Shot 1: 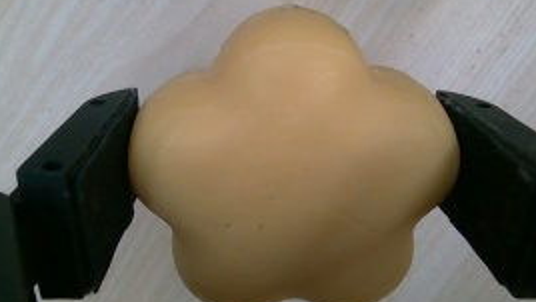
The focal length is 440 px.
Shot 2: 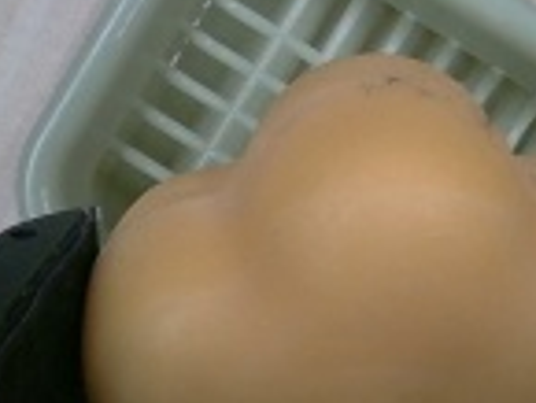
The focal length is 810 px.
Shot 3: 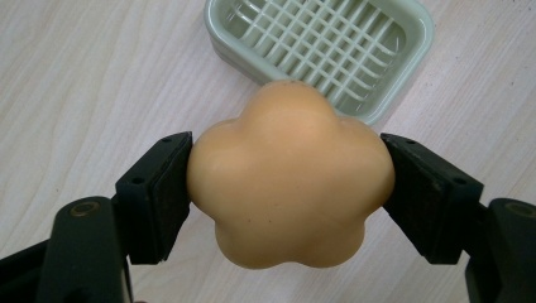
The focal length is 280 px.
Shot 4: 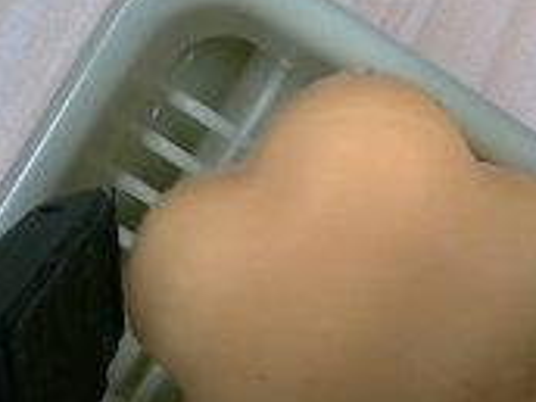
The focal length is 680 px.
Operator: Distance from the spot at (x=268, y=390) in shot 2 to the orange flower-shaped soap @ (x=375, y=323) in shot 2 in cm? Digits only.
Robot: 1
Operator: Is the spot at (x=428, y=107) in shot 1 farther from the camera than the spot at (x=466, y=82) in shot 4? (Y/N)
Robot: N
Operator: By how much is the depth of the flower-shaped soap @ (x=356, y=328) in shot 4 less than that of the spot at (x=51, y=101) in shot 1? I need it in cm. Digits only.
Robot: 10
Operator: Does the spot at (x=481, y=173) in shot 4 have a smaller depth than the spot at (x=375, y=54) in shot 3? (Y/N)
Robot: Y
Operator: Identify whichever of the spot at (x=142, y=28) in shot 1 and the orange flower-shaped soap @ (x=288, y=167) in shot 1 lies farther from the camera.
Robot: spot at (x=142, y=28) in shot 1
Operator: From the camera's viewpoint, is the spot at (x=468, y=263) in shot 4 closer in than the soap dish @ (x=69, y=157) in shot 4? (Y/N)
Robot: Y
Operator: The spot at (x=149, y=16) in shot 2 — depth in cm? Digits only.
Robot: 15
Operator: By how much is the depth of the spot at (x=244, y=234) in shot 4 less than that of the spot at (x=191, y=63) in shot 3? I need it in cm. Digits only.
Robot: 12
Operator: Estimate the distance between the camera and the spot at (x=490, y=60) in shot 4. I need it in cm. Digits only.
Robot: 14
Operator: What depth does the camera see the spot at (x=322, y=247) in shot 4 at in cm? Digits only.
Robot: 7
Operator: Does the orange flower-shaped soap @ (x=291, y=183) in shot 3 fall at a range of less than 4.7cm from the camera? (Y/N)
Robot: N
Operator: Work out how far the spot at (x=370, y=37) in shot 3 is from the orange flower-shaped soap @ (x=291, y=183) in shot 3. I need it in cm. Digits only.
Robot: 14
